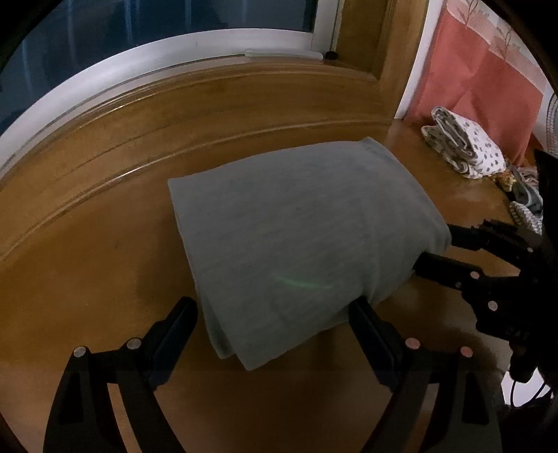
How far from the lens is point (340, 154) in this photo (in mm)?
146

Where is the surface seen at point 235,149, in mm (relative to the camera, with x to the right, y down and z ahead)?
(-40, -97, 210)

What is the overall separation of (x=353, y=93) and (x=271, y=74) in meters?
0.13

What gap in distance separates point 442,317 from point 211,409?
0.593 ft

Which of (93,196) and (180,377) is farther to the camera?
(93,196)

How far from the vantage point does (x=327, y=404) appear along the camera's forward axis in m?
0.10

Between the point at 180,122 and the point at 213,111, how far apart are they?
0.04 metres

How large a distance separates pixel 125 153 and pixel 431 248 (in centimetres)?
27.8

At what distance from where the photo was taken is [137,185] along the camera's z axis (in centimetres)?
17.6

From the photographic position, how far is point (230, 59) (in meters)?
0.17

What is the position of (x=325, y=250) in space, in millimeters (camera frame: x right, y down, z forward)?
(26, 5, 105)

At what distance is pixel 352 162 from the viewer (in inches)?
5.56

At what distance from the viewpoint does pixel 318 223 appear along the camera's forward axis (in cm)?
11.1

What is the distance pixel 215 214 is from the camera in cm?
11.1

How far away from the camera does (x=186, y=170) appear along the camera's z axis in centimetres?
18.9

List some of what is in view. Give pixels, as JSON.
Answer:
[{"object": "patterned folded cloth", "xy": [464, 146]}, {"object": "red curtain", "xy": [477, 80]}]

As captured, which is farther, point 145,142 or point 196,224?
point 145,142

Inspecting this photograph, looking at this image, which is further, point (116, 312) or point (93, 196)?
point (93, 196)
